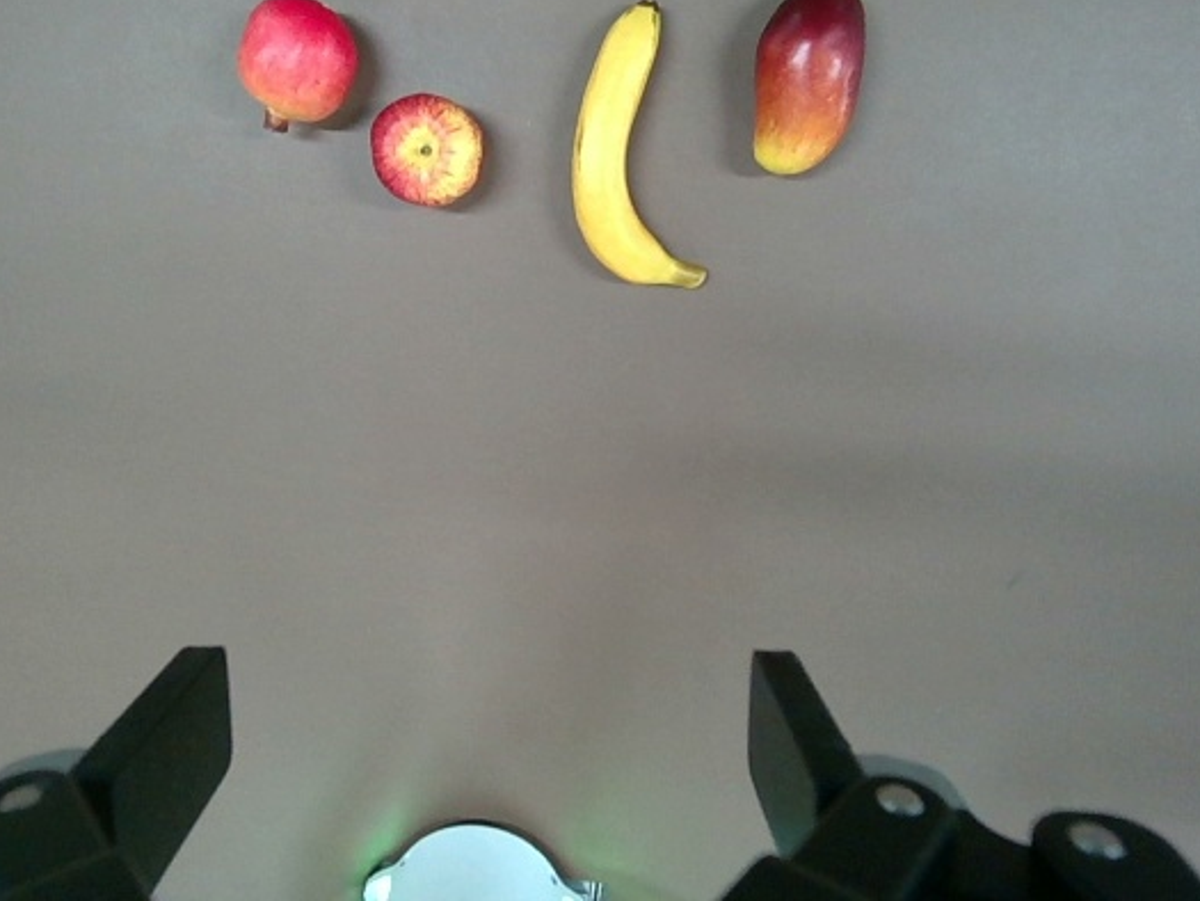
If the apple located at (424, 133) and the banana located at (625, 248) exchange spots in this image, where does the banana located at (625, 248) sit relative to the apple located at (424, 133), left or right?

left

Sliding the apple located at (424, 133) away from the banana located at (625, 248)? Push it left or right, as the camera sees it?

left

